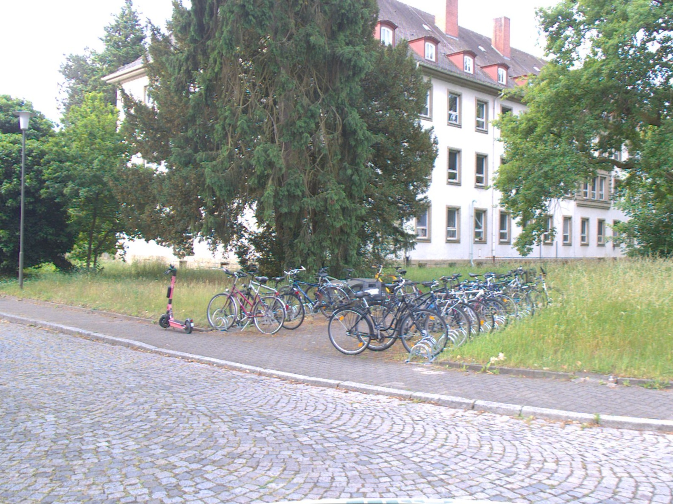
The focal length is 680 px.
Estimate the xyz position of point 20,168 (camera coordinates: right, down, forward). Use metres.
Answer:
(-10.89, -2.76, 23.89)

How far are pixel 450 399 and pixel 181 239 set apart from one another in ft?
54.3

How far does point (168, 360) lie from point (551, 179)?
2076cm

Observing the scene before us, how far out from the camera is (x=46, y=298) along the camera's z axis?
1997 cm

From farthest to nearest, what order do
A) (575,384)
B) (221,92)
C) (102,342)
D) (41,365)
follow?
(221,92) → (102,342) → (41,365) → (575,384)

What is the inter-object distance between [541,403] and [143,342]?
292 inches

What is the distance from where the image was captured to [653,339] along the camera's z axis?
8980 millimetres

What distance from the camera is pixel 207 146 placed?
19.7m

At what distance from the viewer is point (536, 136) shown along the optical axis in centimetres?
2994

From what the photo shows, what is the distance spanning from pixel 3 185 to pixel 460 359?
19740 mm

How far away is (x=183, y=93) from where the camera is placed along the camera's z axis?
20.2 meters

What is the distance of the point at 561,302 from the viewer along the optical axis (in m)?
10.3

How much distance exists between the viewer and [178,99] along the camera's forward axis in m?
20.3

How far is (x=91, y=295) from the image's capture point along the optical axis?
19104mm

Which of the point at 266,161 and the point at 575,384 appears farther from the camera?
the point at 266,161

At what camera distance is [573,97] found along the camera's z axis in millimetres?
28626

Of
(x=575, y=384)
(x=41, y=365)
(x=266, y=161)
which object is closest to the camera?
(x=575, y=384)

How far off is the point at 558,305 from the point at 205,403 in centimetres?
516

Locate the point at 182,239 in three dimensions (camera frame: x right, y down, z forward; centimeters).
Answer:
(-473, -37, 2114)

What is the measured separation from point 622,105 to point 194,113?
2288cm

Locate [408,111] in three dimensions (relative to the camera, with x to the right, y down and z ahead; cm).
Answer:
(232, -430, 2177)

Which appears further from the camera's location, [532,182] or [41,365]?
[532,182]
